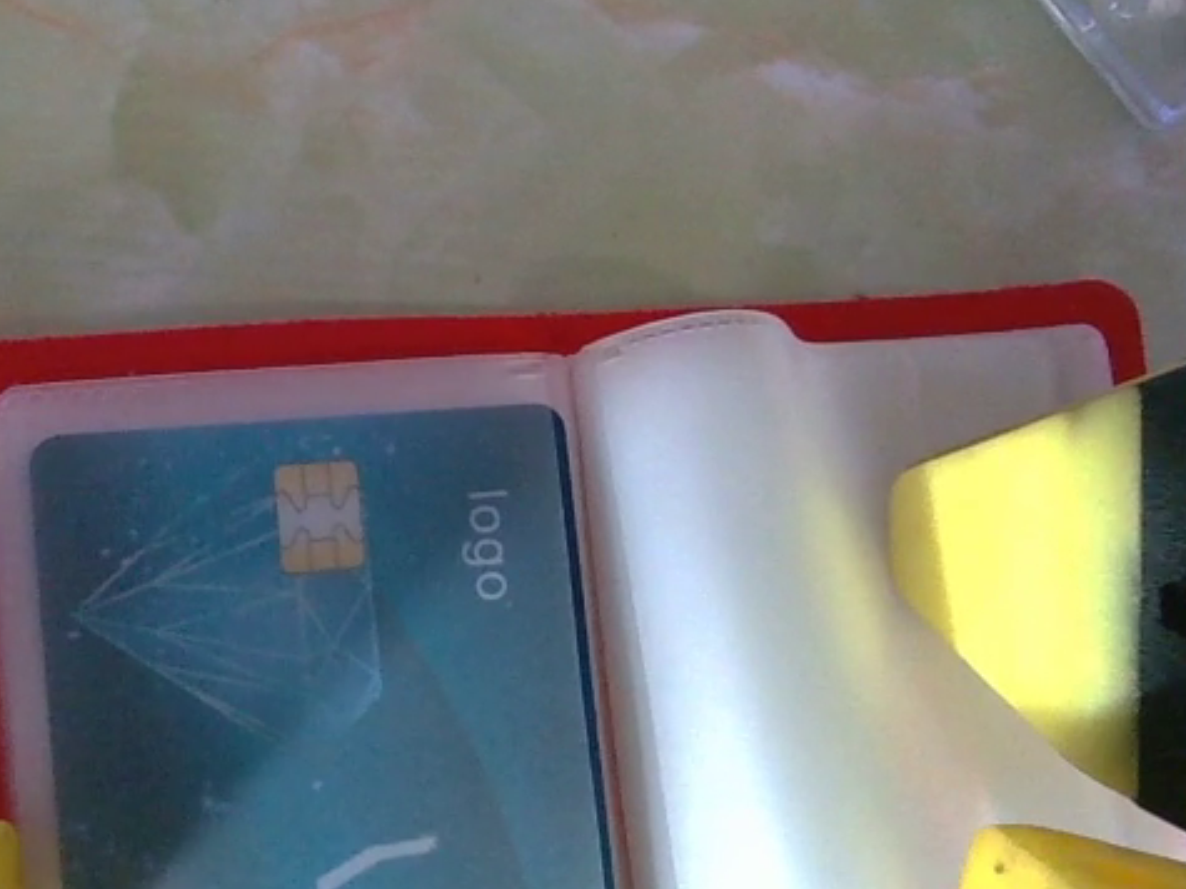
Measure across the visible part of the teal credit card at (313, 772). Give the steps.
True span ≈ 5.4 cm
Opposite edges: (57, 791), (597, 752)
Span in pixels = √((597 - 57)² + (791 - 752)²) = 541 px
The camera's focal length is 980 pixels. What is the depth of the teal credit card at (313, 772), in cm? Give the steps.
Depth = focal length × true span / span in pixels = 980 × 5.4 / 541 = 9.8 cm
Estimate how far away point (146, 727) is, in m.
0.094
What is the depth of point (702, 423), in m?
0.104
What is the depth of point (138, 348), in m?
0.104
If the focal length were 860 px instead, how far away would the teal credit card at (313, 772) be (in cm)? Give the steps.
Depth = focal length × true span / span in pixels = 860 × 5.4 / 541 = 8.6 cm
